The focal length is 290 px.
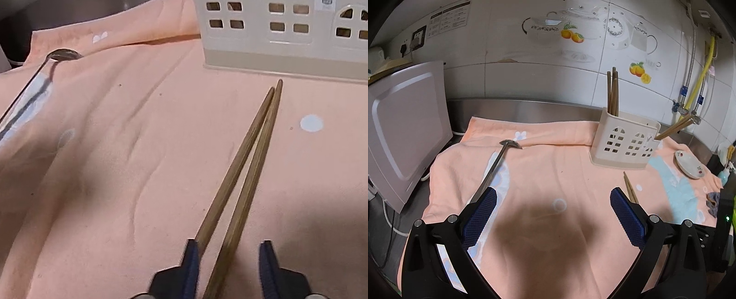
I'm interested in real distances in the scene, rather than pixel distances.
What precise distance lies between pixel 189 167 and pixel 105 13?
0.337m

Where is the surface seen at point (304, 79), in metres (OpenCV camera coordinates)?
(0.116, -0.071, 0.257)

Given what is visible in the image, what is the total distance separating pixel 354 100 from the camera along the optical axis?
223 millimetres

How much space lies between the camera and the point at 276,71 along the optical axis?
269 mm

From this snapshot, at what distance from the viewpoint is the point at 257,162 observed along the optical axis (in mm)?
194

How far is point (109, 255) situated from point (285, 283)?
119 millimetres

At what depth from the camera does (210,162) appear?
0.205 m

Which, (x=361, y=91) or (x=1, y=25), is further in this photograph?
(x=1, y=25)

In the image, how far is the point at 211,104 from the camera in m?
0.253

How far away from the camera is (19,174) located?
249mm

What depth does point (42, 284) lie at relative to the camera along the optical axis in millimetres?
161

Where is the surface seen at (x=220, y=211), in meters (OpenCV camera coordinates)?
(0.022, 0.038, 0.173)

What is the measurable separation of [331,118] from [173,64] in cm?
18.8

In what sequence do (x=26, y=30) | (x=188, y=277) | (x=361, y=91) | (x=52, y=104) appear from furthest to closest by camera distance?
(x=26, y=30) > (x=52, y=104) > (x=361, y=91) > (x=188, y=277)

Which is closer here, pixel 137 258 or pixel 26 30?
pixel 137 258

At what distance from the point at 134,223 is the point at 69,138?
0.129 m

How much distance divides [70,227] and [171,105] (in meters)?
0.140

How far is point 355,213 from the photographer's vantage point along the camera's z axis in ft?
0.485

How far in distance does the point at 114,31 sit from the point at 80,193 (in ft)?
0.957

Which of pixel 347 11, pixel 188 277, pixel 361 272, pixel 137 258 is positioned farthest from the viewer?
pixel 347 11

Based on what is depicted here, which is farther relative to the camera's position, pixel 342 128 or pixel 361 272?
pixel 342 128

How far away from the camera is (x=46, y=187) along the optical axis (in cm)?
22.4

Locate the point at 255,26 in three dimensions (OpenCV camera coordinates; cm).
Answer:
(6.3, -11.7, 24.6)
